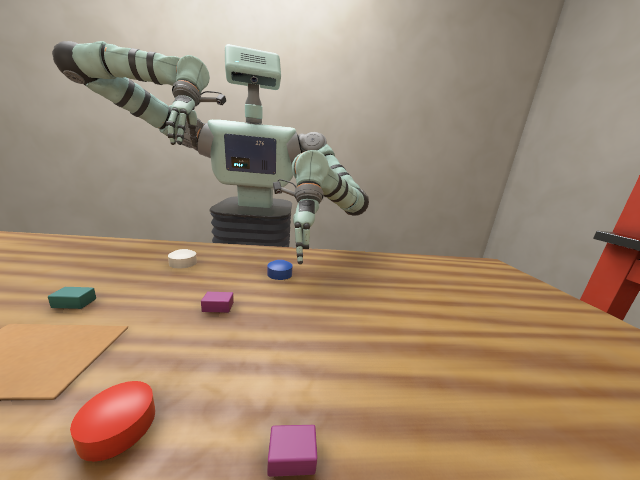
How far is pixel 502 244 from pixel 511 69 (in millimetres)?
1601

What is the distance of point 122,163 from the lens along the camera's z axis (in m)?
2.09

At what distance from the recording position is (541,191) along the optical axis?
2.09 m

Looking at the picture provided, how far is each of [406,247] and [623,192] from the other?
151.1 centimetres

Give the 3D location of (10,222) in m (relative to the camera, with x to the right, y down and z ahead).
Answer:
(-2.801, -0.158, 2.161)

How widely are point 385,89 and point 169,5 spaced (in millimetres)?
1779

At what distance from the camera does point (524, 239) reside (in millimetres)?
2215

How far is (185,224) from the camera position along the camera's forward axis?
229.8 centimetres

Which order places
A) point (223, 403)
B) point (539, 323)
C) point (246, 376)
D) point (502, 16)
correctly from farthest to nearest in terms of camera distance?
1. point (502, 16)
2. point (539, 323)
3. point (246, 376)
4. point (223, 403)

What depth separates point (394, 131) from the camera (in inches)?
86.46

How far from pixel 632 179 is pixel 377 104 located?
5.882ft

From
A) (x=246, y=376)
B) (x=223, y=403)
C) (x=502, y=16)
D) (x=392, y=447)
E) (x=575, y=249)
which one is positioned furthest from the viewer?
(x=502, y=16)

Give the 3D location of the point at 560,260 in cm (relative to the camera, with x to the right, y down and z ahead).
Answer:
(191.9, 16.4, 190.6)

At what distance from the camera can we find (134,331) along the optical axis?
0.33 metres

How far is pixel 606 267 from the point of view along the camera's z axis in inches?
27.29

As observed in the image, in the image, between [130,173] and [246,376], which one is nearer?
[246,376]

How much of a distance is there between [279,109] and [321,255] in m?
1.85

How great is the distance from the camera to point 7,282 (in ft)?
1.37

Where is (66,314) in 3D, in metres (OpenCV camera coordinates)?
(-0.376, 0.111, 0.355)

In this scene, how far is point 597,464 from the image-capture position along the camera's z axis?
0.23 m

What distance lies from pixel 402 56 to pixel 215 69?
155.4cm

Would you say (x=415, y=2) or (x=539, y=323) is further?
(x=415, y=2)

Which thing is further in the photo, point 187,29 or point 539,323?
point 187,29
